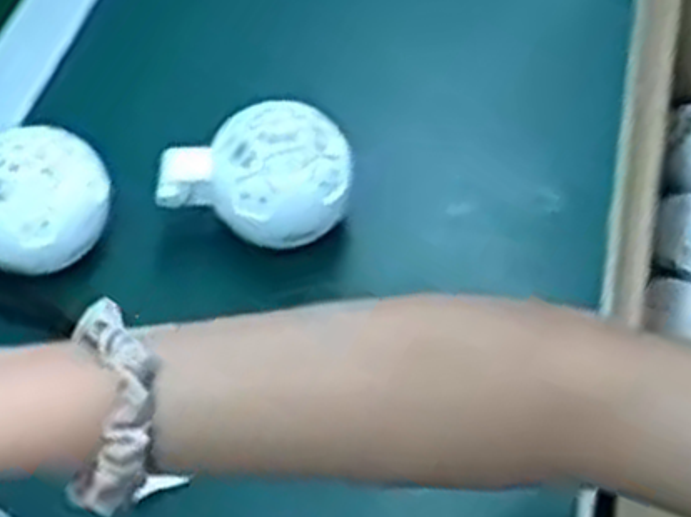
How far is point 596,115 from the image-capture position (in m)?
0.75

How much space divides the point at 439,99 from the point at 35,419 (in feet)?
1.38

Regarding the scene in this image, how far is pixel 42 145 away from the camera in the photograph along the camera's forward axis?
1.890 ft

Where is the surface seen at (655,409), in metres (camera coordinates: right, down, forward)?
(0.090, 0.044, 0.394)

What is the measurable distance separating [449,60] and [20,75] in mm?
238

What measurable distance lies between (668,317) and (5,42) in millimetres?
433

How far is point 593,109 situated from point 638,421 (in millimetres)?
377

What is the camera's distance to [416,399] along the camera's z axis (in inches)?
15.86

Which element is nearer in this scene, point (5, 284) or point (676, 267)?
point (5, 284)

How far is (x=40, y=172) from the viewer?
0.57m

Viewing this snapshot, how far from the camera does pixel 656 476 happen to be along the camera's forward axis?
0.40 metres

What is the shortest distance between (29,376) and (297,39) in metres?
0.40

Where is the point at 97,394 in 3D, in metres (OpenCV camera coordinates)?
(-0.070, 0.038, 0.377)

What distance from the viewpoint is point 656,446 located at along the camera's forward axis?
0.40 metres

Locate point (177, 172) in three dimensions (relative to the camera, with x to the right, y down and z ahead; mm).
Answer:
(-75, -38, 590)

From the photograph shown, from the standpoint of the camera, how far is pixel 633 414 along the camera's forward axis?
1.303 ft

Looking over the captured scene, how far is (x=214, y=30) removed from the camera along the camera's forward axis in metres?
0.75

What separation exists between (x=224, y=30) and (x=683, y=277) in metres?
0.32

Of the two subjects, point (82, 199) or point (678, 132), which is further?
point (678, 132)

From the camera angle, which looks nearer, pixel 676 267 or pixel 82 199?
pixel 82 199

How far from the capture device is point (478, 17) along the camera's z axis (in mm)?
737
